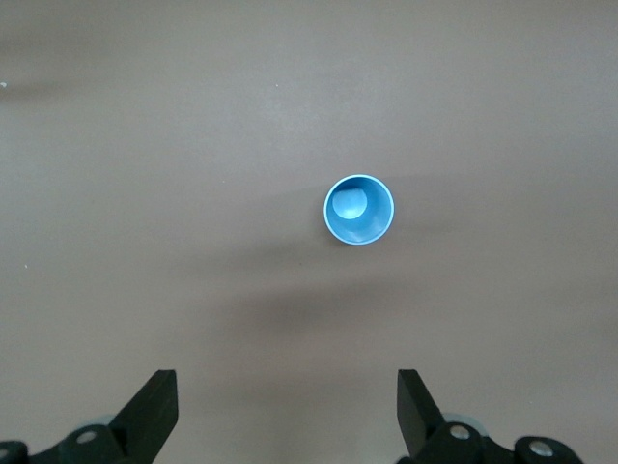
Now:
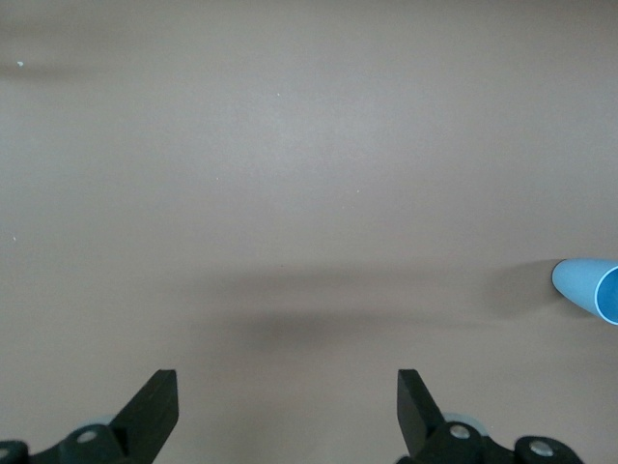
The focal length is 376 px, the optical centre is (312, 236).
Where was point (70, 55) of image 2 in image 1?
[55, 69]
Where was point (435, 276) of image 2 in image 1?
[460, 258]
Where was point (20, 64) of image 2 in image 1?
[4, 85]
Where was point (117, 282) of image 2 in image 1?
[135, 298]
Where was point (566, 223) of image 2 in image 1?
[595, 187]
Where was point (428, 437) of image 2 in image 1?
on the gripper
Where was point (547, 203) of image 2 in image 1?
[572, 168]
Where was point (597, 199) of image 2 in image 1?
out of view
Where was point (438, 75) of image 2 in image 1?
[445, 45]
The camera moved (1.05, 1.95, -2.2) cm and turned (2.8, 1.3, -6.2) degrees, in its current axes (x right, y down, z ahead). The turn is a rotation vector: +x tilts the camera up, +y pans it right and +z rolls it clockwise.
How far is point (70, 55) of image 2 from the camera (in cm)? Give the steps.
In image 1: (55, 69)
Lens distortion: small
Corrected for the turn = (55, 69) rotated by (-2.8, -1.3, 6.2) degrees = (67, 61)
Parallax in y = 61 − 55 = 6 px, too small to triangulate
Estimated depth ≈ 51.8 cm
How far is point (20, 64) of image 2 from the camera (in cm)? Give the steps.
In image 1: (4, 85)
Lens distortion: small
Corrected for the turn = (4, 85) rotated by (-2.8, -1.3, 6.2) degrees = (13, 71)
Parallax in x = 13 − 20 = -7 px, too small to triangulate
Estimated depth ≈ 52.0 cm
